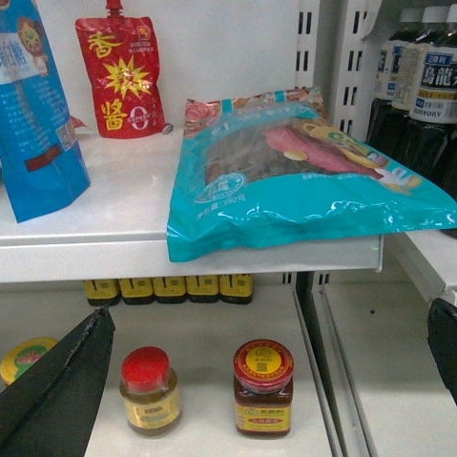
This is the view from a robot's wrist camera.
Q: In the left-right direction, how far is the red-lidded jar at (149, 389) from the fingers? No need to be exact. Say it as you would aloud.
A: left by ten centimetres
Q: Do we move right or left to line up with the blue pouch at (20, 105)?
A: left
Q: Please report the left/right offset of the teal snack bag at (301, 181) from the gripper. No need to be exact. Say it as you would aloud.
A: right by four centimetres
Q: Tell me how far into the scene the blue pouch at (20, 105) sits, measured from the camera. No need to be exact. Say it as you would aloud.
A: twenty-nine centimetres
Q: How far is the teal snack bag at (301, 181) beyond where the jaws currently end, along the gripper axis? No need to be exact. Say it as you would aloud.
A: nineteen centimetres
